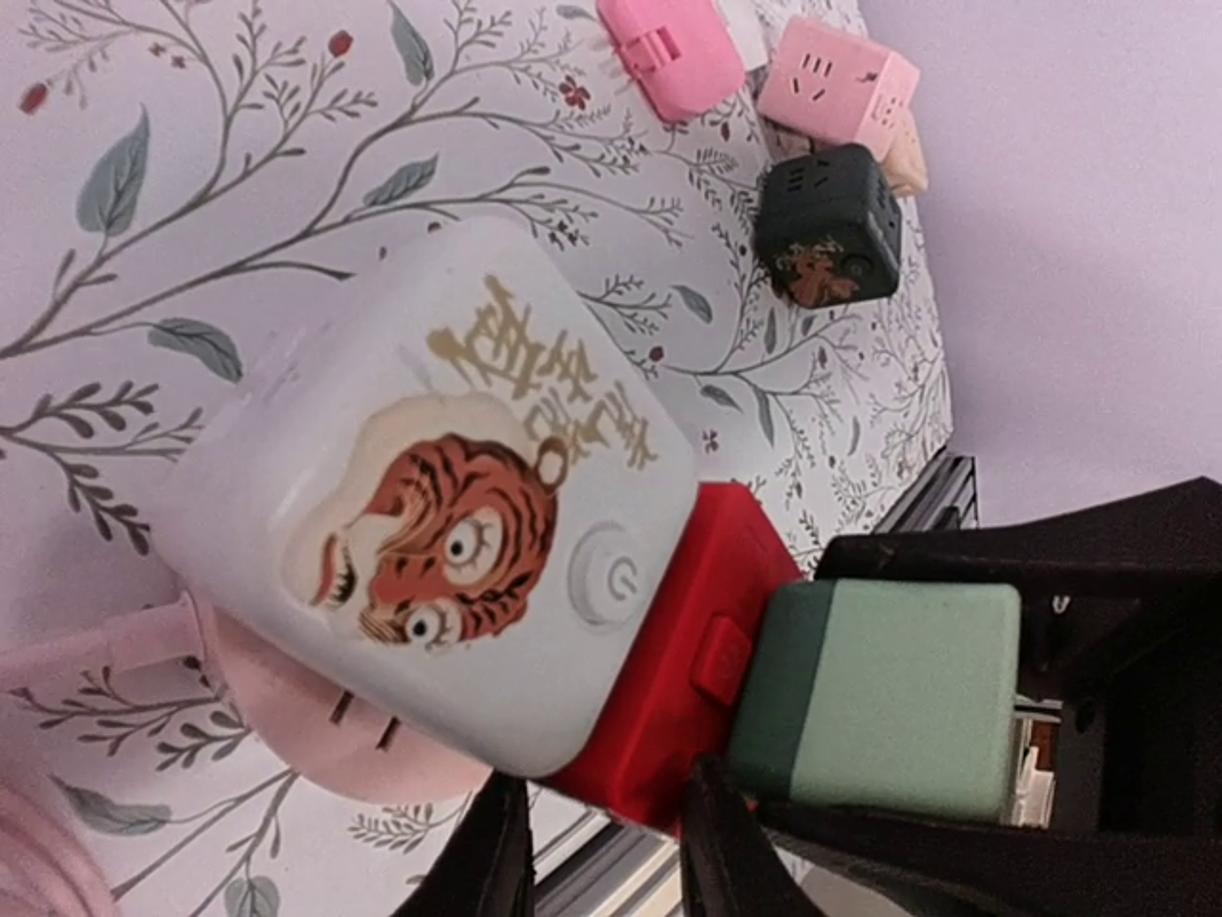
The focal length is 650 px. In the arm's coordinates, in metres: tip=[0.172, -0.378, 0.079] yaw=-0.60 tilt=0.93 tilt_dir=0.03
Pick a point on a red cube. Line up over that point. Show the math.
Red cube: at (669, 669)
Spot straight below the gripper: (607, 786)
Gap right in the image ≈ 0.004 m
Gap up in the image ≈ 0.020 m
Image right, in the arm's axes = (cos(yaw), sin(yaw)) = (cos(-0.60), sin(-0.60)) = (0.825, -0.565)
Image up, in the arm's axes = (-sin(yaw), cos(yaw)) = (0.565, 0.825)
Move = gap right × image right + gap up × image up = 0.004 × (0.825, -0.565) + 0.020 × (0.565, 0.825) = (0.015, 0.014) m
New position = tip + move = (0.172, -0.378) + (0.015, 0.014) = (0.187, -0.364) m
Distance to move = √(0.015² + 0.014²) = 0.021 m
Lined up before moving (within 0.02 m)? 0.021 ≥ 0.02, so no
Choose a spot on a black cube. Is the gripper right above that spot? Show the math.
Black cube: at (825, 226)
Spot straight below the gripper: (607, 786)
Gap right in the image ≈ 0.182 m
Gap up in the image ≈ 0.159 m
Image right, in the arm's axes = (cos(yaw), sin(yaw)) = (cos(-0.60), sin(-0.60)) = (0.825, -0.565)
Image up, in the arm's axes = (-sin(yaw), cos(yaw)) = (0.565, 0.825)
Move = gap right × image right + gap up × image up = 0.182 × (0.825, -0.565) + 0.159 × (0.565, 0.825) = (0.240, 0.028) m
New position = tip + move = (0.172, -0.378) + (0.240, 0.028) = (0.412, -0.350) m
Distance to move = √(0.240² + 0.028²) = 0.242 m
Lined up (within 0.02 m)? 0.242 ≥ 0.02, so no
